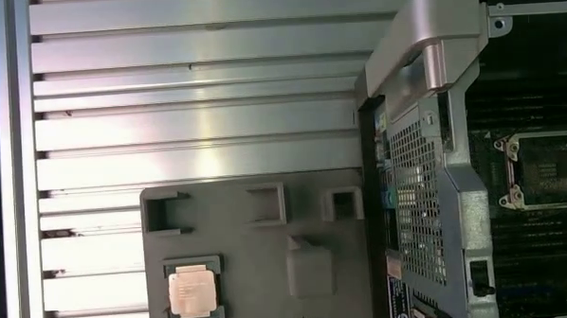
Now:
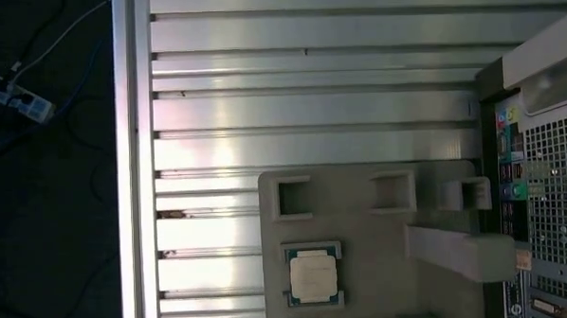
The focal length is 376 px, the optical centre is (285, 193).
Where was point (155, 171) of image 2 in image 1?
[39, 191]
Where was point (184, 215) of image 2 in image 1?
[72, 233]
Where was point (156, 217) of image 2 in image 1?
[42, 237]
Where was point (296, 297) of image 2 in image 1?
[176, 313]
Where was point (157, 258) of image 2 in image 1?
[43, 278]
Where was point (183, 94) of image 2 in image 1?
[69, 113]
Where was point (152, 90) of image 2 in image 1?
[34, 111]
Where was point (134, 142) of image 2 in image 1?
[18, 163]
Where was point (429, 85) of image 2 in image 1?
[313, 95]
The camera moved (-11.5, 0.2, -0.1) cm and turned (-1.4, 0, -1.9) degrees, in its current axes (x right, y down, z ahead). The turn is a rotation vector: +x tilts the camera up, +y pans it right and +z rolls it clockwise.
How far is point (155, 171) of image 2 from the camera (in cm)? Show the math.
Same point in image 1: (39, 191)
Lens distortion: small
Without the rotation = (39, 191) rotated by (1.4, 0, 1.9) degrees = (39, 174)
Disparity in x = 39 − 155 = -116 px
Pixels from centre = 39 − 285 = -246 px
Depth = (focal length × move right − pixels from centre × move ahead) ÷ disparity = (376 × (-11.5) − (-246) × (-0.1)) ÷ (-116) = (-4324 − 24.6) ÷ (-116) = -4348.6 ÷ (-116) = 37.5 cm
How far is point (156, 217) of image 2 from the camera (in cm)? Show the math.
Same point in image 1: (42, 237)
Lens distortion: small
Without the rotation = (42, 237) rotated by (1.4, 0, 1.9) degrees = (41, 220)
Disparity in x = 41 − 156 = -115 px
Pixels from centre = 41 − 285 = -244 px
Depth = (focal length × move right − pixels from centre × move ahead) ÷ disparity = (376 × (-11.5) − (-244) × (-0.1)) ÷ (-115) = (-4324 − 24.4) ÷ (-115) = -4348.4 ÷ (-115) = 37.8 cm
